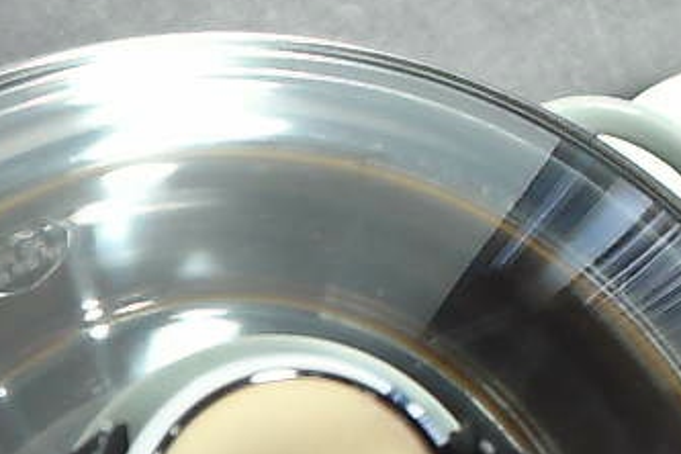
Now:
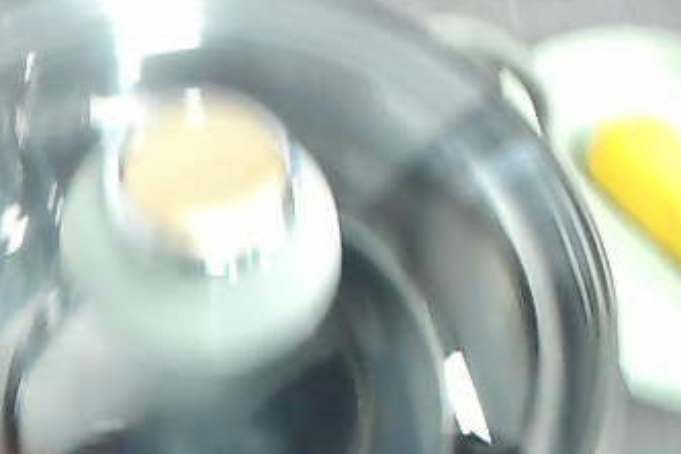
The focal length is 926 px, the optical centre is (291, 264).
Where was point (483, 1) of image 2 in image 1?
[558, 15]
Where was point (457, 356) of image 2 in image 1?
out of view
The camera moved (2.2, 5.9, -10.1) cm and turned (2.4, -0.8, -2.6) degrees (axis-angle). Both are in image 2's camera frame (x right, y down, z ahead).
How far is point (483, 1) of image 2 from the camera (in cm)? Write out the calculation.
In image 1: (558, 15)
Lens distortion: small
Without the rotation = (558, 15) rotated by (-2.4, 0.8, 2.6) degrees = (579, 68)
Shift in x = 579 − 483 = 96 px
Pixels from centre = 579 − 291 = 288 px
Depth = (focal length × move right − pixels from centre × move ahead) / shift = (926 × 2.2 − 288 × (-10.1)) / 96 = (2037.2 − (-2908.8)) / 96 = 4946 / 96 = 51.5 cm
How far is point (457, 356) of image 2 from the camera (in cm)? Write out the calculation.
In image 1: out of view, so can't triangulate
Estimated depth ≈ 31.6 cm
